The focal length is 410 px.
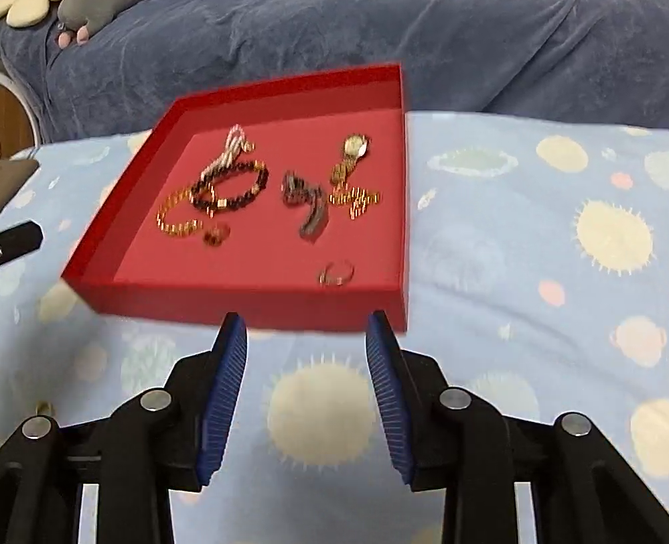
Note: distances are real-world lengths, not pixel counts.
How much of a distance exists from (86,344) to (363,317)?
212 mm

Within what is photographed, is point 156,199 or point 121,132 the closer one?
point 156,199

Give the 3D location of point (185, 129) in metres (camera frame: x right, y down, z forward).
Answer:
(-0.161, -0.151, 0.405)

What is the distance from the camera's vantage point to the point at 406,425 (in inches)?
3.10

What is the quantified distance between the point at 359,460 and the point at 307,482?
2.9 cm

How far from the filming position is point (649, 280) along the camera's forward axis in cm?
21.5

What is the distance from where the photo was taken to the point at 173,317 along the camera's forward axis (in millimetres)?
262

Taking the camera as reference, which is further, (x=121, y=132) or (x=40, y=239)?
(x=121, y=132)

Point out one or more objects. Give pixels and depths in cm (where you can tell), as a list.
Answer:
- silver ring [336,274]
- red tray [117,207]: 31.2 cm
- dark stone [216,235]: 31.5 cm

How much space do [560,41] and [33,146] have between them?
4.698 ft

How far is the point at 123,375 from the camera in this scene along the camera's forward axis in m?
0.252

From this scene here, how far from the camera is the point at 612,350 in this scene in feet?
0.650

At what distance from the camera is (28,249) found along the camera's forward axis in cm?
19.0

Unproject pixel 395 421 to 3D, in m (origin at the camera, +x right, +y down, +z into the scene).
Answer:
(0.013, 0.033, 0.085)

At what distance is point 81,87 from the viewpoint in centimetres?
89.8

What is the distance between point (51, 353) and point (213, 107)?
0.944 feet

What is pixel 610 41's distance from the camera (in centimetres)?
53.9

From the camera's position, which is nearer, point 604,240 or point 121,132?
point 604,240
